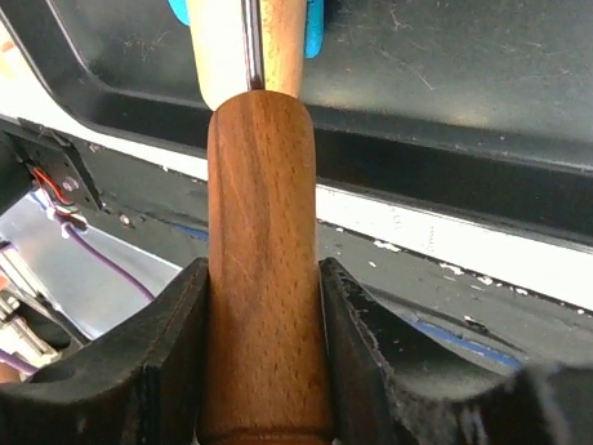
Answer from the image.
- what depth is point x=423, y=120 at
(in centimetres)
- 22.1 centimetres
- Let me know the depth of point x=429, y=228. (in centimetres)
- 26.8 centimetres
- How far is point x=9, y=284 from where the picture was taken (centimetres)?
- 105.4 centimetres
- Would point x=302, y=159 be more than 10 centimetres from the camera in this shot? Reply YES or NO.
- YES
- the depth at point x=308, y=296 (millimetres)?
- 122 millimetres
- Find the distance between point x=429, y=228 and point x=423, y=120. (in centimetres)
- 6.5 centimetres
